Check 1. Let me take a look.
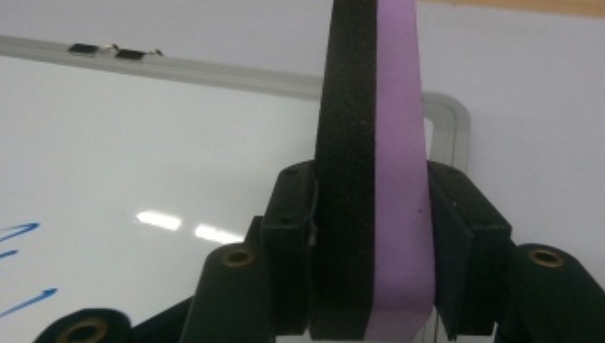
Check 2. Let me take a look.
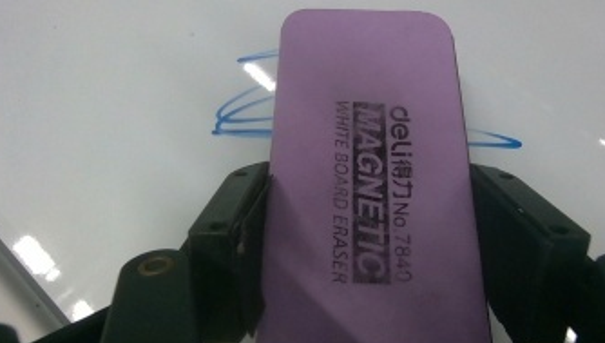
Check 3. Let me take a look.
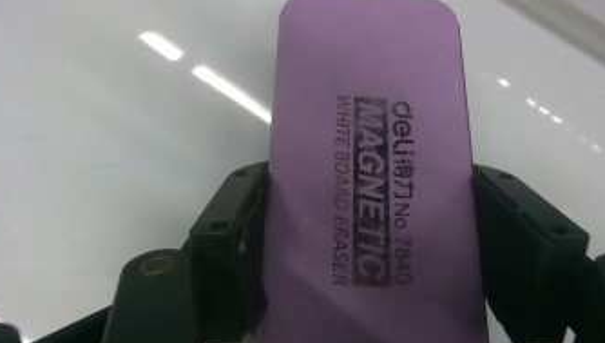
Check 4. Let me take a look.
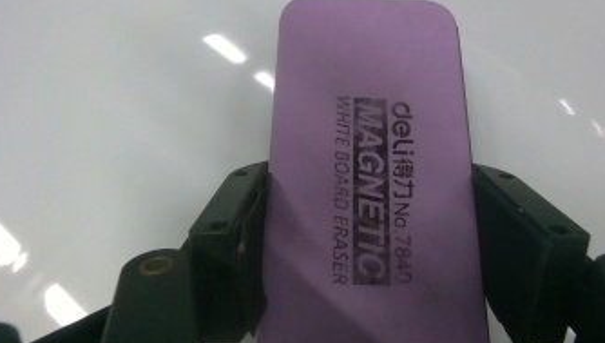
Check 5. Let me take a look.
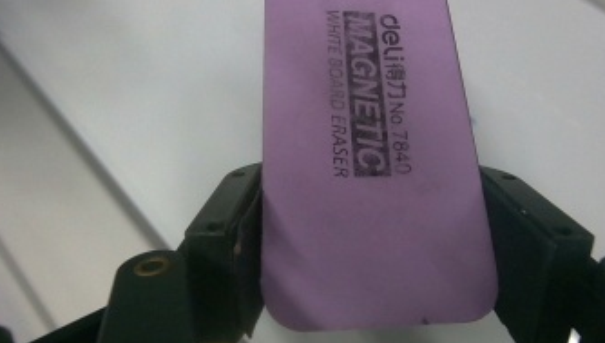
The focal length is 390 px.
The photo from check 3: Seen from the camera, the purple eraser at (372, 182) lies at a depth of eight centimetres.
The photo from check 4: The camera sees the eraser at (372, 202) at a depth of eight centimetres.
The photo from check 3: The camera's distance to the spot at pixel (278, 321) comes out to eight centimetres.
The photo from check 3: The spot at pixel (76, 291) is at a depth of eleven centimetres.
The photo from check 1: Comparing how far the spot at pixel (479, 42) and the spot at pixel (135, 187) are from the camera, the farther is the spot at pixel (479, 42).
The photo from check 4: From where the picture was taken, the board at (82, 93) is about thirteen centimetres away.
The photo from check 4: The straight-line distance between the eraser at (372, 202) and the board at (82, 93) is eleven centimetres.
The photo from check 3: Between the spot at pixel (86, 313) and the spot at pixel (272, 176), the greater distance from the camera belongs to the spot at pixel (86, 313).
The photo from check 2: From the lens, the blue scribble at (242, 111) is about fourteen centimetres away.
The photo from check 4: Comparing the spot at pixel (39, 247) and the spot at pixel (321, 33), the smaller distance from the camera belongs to the spot at pixel (321, 33).
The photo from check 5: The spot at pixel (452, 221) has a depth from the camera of seven centimetres.
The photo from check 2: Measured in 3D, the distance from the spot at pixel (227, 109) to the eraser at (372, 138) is seven centimetres.
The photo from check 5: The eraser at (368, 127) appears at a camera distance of eight centimetres.
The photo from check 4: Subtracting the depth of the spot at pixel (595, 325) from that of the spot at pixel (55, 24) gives eight centimetres.
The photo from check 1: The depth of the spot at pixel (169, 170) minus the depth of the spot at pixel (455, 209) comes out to twelve centimetres.
